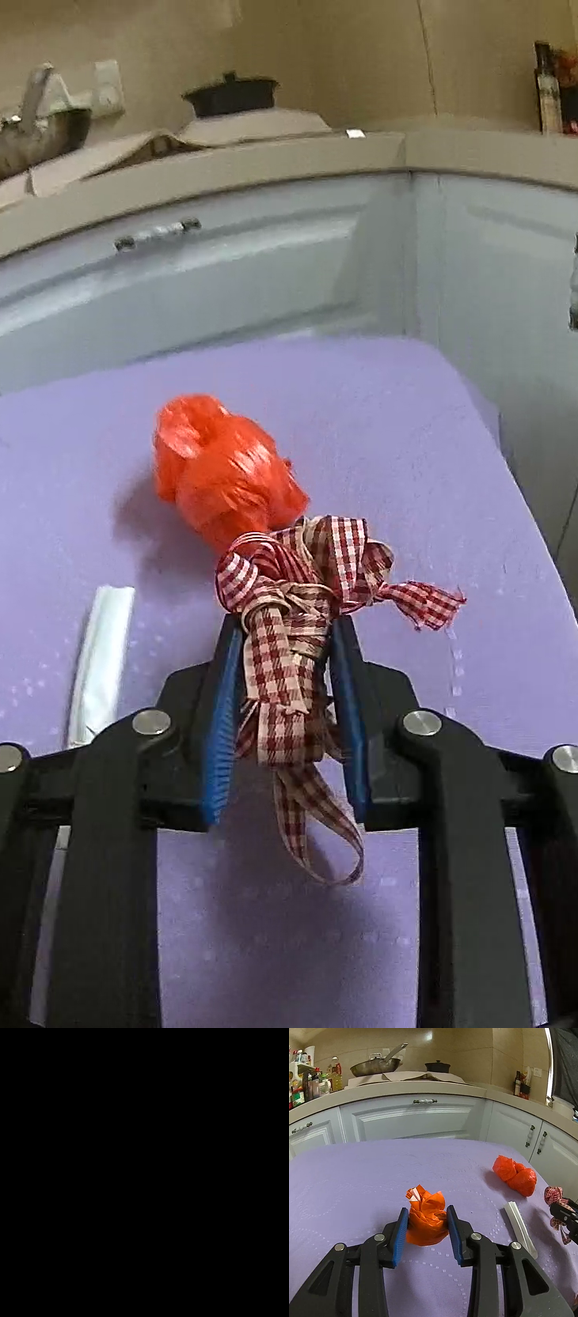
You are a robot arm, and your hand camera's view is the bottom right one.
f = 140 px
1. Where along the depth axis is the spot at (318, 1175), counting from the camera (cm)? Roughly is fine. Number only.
22
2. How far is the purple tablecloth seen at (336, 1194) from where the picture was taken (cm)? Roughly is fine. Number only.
18
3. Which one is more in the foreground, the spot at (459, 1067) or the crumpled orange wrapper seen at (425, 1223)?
crumpled orange wrapper seen at (425, 1223)
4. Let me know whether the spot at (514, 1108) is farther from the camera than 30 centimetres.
yes
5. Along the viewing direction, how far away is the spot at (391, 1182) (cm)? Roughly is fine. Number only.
22
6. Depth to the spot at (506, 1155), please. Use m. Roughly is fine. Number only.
0.33
